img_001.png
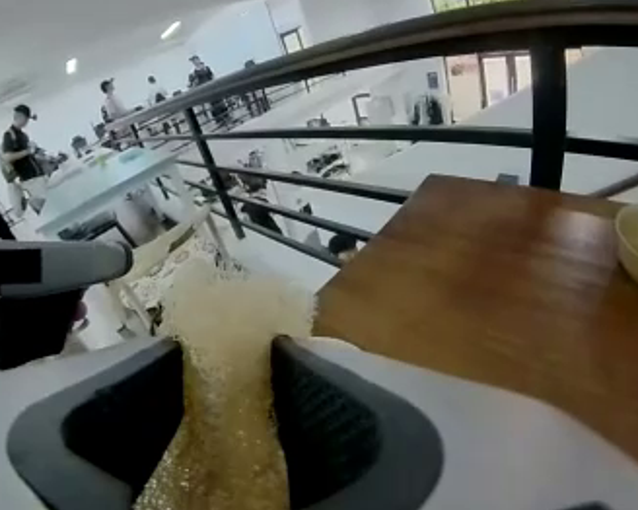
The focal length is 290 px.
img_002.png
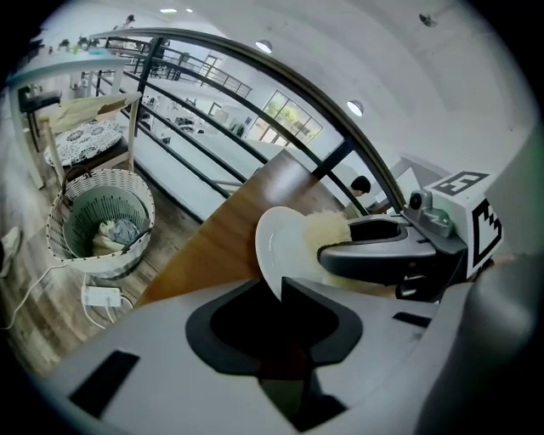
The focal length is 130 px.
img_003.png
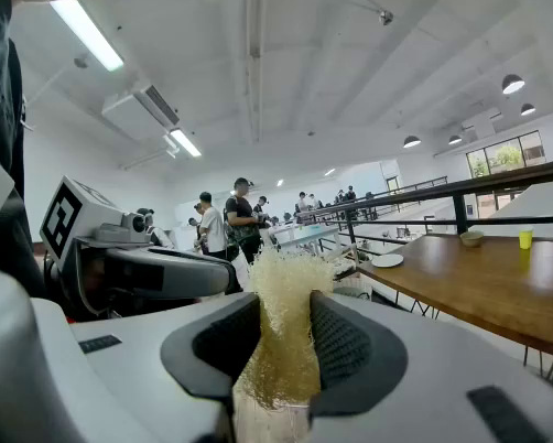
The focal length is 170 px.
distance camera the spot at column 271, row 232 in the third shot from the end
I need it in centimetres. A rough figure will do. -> The depth of the spot at column 271, row 232 in the third shot from the end is 147 cm.
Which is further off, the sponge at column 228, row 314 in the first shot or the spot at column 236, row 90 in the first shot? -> Between the sponge at column 228, row 314 in the first shot and the spot at column 236, row 90 in the first shot, the more distant from the lens is the spot at column 236, row 90 in the first shot.
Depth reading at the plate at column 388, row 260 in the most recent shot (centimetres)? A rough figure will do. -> The plate at column 388, row 260 in the most recent shot sits 73 cm from the camera.
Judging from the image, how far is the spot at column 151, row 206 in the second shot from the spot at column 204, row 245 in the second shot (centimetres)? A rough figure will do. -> The vector from the spot at column 151, row 206 in the second shot to the spot at column 204, row 245 in the second shot has a length of 48 cm.
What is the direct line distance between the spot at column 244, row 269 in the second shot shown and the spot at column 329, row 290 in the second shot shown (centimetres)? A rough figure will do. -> The spot at column 329, row 290 in the second shot shown lies at a distance from the spot at column 244, row 269 in the second shot shown of about 7 cm.
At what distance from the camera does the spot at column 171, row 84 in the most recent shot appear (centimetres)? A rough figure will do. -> Along the camera's viewing axis, the spot at column 171, row 84 in the most recent shot is 199 cm out.
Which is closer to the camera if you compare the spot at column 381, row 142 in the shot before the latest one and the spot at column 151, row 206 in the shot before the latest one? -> Comparing the spot at column 381, row 142 in the shot before the latest one with the spot at column 151, row 206 in the shot before the latest one, the nearer to the camera is the spot at column 151, row 206 in the shot before the latest one.
